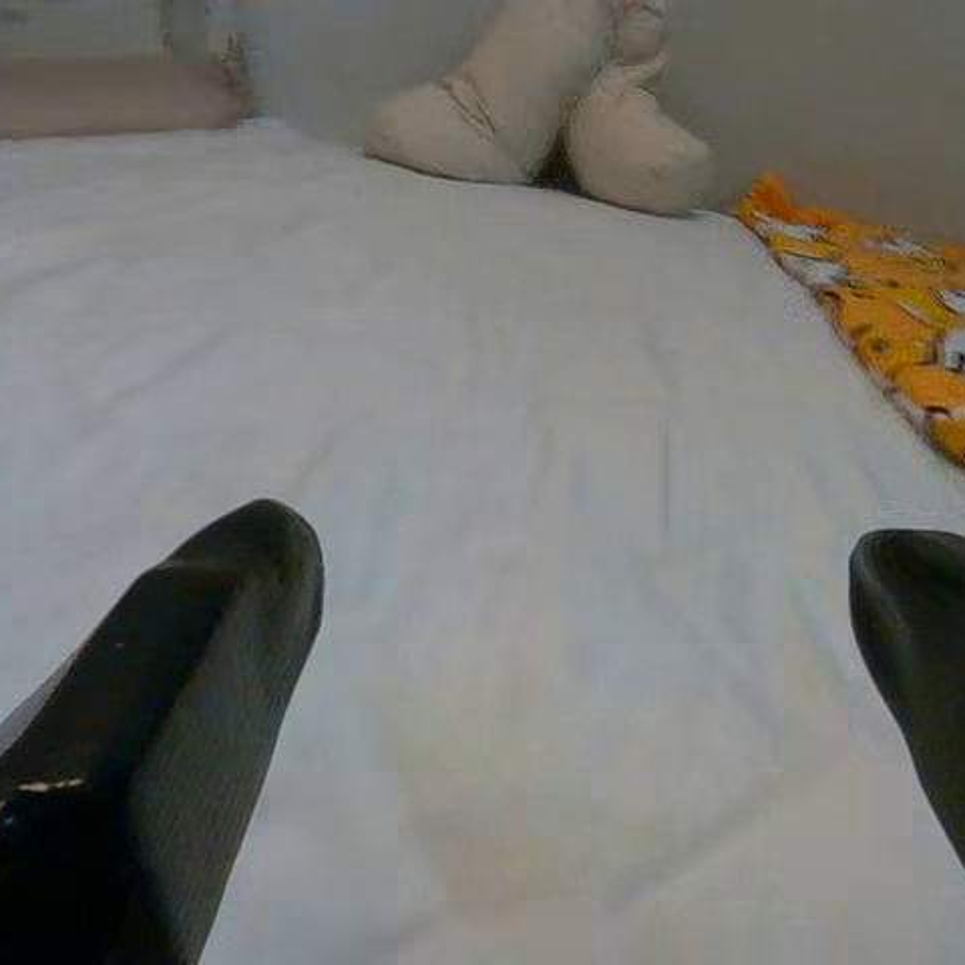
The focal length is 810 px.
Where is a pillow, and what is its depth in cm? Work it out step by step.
Pixel: (483, 125)
Opposite edges: (471, 52), (550, 146)
Span in the image = sqrt((550 - 471)**2 + (146 - 52)**2) = 123 px
Real span ~ 16.9 cm
Distance = focal length * real span / span in the image = 810 * 16.9 / 123 = 111.3 cm
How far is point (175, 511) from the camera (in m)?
0.278
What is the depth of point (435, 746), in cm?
21.5
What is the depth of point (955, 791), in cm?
8.2
